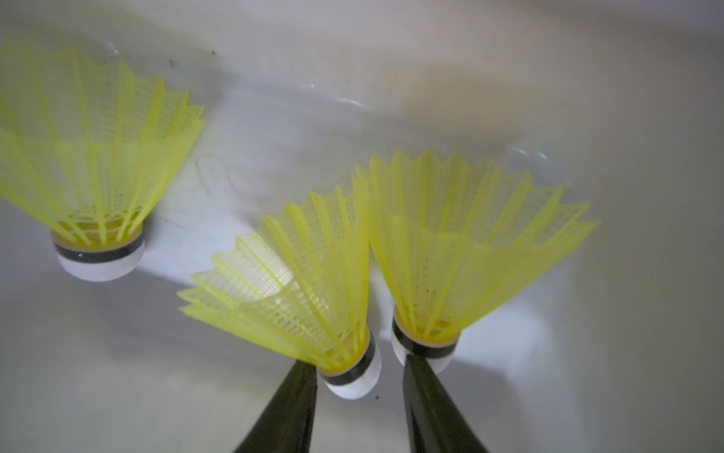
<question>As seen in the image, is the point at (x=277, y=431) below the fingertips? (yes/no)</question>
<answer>Yes.</answer>
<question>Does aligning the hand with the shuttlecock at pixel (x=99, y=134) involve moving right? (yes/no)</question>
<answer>no</answer>
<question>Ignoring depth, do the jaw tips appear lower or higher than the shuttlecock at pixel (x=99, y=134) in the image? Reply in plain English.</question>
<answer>The jaw tips are lower in the image.</answer>
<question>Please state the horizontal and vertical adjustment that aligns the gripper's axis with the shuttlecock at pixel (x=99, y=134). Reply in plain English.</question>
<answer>The alignment correction needed for the shuttlecock at pixel (x=99, y=134) in the end effector's frame is 10.6 cm to the left and 7.3 cm up.</answer>
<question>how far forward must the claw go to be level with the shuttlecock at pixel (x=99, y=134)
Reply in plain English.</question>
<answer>Counting only the direction the gripper points, the shuttlecock at pixel (x=99, y=134) is ahead of the jaw tips by 4.3 cm.</answer>
